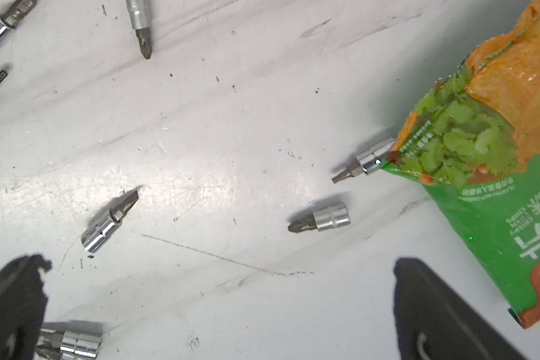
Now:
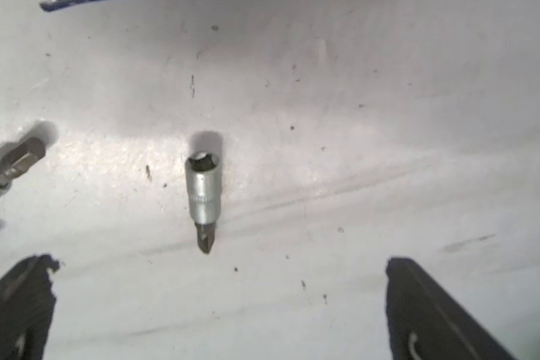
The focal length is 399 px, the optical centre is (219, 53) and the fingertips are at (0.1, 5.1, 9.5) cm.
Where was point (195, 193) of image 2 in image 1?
[133, 9]
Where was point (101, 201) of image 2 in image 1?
[76, 37]
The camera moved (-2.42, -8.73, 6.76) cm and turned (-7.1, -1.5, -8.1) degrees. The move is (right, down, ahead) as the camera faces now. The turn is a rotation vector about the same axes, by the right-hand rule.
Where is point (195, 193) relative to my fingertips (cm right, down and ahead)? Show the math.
In image 1: (133, 9)
Lens distortion: small
Without the rotation = (133, 9) rotated by (7.1, 1.5, 8.1) degrees = (153, -53)
Parallax in y = -53 - 193 = -246 px
Pixels from centre = -53 - 53 = -106 px
Depth = (focal length * move down - pixels from centre * move ahead) / parallax = (399 * (-8.73) - (-106) * 6.76) / (-246) = (-3483.27 - (-716.56)) / (-246) = -2766.71 / (-246) = 11.2 cm
Right of the camera ≈ -0.7 cm
Down from the camera ≈ 3.7 cm
From the fingertips = (right, down, depth) - fingertips = (-0.7, 3.7, 11.2) - (0.1, 5.1, 9.5) = (-0.8, -1.4, 1.7) cm
Between the fingers? no
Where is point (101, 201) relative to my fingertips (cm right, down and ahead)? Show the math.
In image 1: (76, 37)
Lens distortion: small
Without the rotation = (76, 37) rotated by (7.1, 1.5, 8.1) degrees = (93, -32)
Parallax in y = -32 - 201 = -233 px
Pixels from centre = -32 - 53 = -85 px
Depth = (focal length * move down - pixels from centre * move ahead) / parallax = (399 * (-8.73) - (-85) * 6.76) / (-233) = (-3483.27 - (-574.6)) / (-233) = -2908.67 / (-233) = 12.5 cm
Right of the camera ≈ -3.7 cm
Down from the camera ≈ 4.3 cm
From the fingertips = (right, down, depth) - fingertips = (-3.7, 4.3, 12.5) - (0.1, 5.1, 9.5) = (-3.8, -0.8, 3.0) cm
Between the fingers? no
